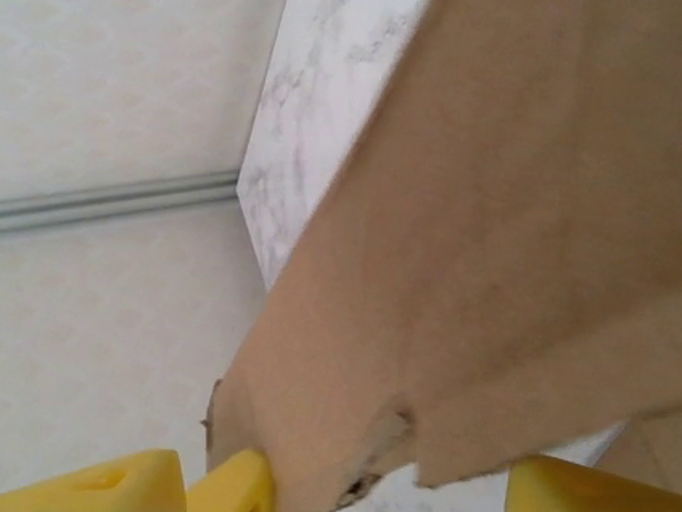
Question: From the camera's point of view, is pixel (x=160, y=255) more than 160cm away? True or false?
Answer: False

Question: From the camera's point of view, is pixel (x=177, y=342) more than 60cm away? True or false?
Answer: True

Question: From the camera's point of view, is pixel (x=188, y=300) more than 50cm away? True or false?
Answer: True

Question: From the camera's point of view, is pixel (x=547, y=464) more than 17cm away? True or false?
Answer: False

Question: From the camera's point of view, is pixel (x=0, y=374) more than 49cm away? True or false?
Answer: True

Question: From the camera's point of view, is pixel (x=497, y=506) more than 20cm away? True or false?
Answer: True

